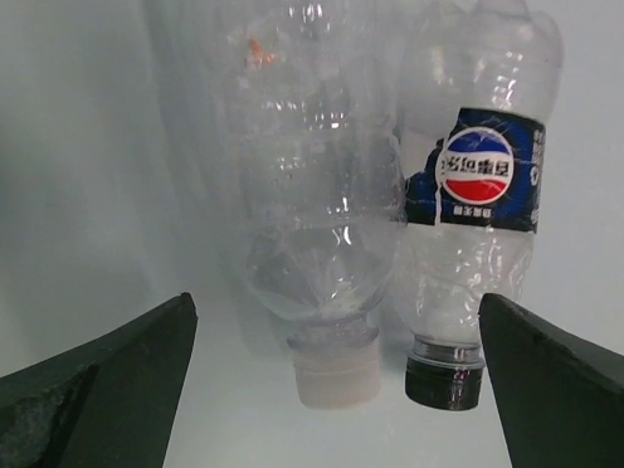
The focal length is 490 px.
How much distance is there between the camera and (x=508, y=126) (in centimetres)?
16.5

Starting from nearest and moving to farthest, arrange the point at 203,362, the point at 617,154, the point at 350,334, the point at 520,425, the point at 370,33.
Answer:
the point at 520,425 < the point at 350,334 < the point at 203,362 < the point at 370,33 < the point at 617,154

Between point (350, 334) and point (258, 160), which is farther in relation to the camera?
point (258, 160)

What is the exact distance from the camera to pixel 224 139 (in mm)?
191

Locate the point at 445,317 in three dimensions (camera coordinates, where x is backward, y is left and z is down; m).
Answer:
(-0.175, -0.049, 0.030)

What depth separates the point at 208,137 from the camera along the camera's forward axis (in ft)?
0.619

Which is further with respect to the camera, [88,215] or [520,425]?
[88,215]

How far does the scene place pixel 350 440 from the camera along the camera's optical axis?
20.6cm

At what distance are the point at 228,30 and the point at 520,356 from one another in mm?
156

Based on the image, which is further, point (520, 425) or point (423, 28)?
point (423, 28)

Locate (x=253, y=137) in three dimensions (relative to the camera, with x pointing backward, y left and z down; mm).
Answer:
(-194, 23, -37)

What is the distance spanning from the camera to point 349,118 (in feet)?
0.678

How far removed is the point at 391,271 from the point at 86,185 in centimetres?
11.2

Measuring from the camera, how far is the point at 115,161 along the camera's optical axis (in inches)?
7.05

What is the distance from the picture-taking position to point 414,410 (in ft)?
0.705

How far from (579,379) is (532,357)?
2.2 cm

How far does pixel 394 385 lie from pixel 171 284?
4.08 inches

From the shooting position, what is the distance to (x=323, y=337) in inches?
6.38

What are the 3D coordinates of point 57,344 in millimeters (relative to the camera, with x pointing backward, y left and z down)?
(-173, 88, 38)

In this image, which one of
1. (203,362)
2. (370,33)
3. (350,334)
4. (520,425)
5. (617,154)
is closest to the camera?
(520,425)

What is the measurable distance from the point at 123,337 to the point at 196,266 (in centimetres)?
7.7

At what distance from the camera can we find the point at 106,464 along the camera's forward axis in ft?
0.317

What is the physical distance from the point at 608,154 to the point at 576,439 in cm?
21.5
